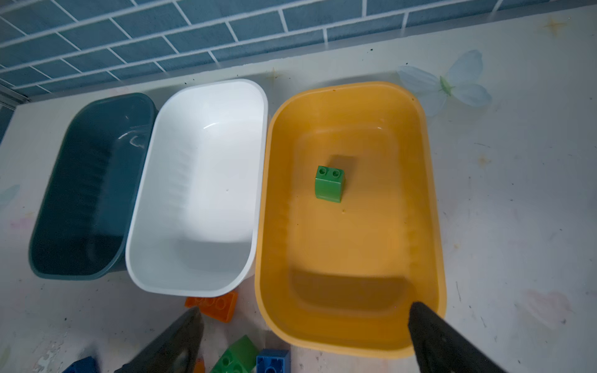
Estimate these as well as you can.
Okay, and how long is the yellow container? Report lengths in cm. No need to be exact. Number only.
25

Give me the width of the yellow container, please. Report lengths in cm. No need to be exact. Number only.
17

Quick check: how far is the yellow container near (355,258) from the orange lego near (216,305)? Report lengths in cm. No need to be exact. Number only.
18

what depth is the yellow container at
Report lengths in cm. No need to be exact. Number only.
25

